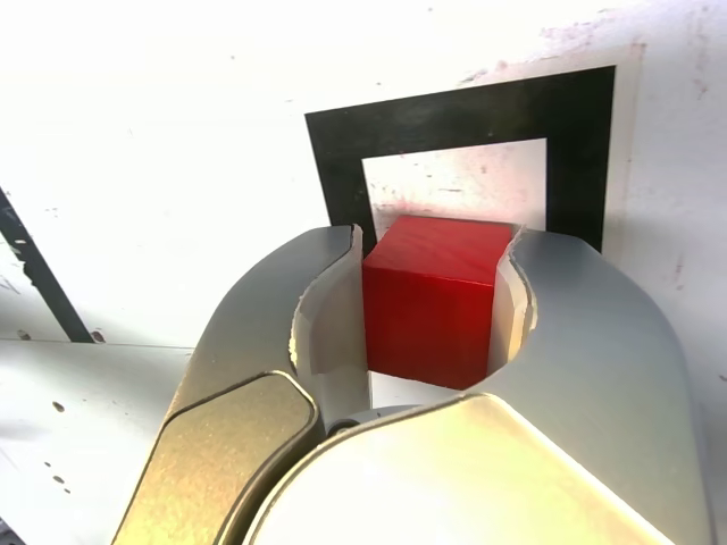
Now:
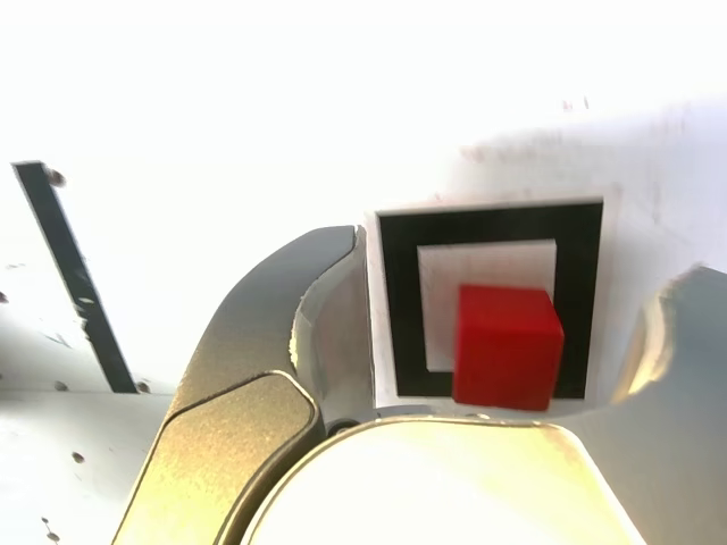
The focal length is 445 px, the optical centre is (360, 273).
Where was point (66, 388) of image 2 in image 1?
[29, 337]
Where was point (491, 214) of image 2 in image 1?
[453, 102]
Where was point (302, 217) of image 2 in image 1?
[218, 125]
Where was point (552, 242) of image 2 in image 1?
[542, 142]
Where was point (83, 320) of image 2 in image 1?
[23, 263]
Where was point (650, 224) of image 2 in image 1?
[689, 101]
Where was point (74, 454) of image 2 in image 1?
[54, 403]
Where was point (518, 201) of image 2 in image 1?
[490, 80]
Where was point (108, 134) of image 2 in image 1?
out of view
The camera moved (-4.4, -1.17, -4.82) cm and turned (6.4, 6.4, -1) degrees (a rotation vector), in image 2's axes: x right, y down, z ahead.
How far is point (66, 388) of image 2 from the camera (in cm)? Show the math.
In image 1: (29, 337)
Lens distortion: small
With the camera's turn undone = (29, 337) rotated by (-6.4, -6.4, 1) degrees = (-67, 391)
Parallax in x = -67 - 66 = -133 px
Pixels from centre = -67 - 360 = -427 px
Depth = (focal length × move right - pixels from centre × move ahead) / parallax = (445 × (-4.4) - (-427) × (-4.82)) / (-133) = (-1958 - 2058.14) / (-133) = -4016.14 / (-133) = 30.2 cm
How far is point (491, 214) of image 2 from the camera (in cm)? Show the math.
In image 1: (453, 102)
Lens distortion: small
With the camera's turn undone = (453, 102) rotated by (-6.4, -6.4, 1) degrees = (402, 160)
Parallax in x = 402 - 491 = -89 px
Pixels from centre = 402 - 360 = 42 px
Depth = (focal length × move right - pixels from centre × move ahead) / parallax = (445 × (-4.4) - 42 × (-4.82)) / (-89) = (-1958 - (-202.44)) / (-89) = -1755.56 / (-89) = 19.7 cm
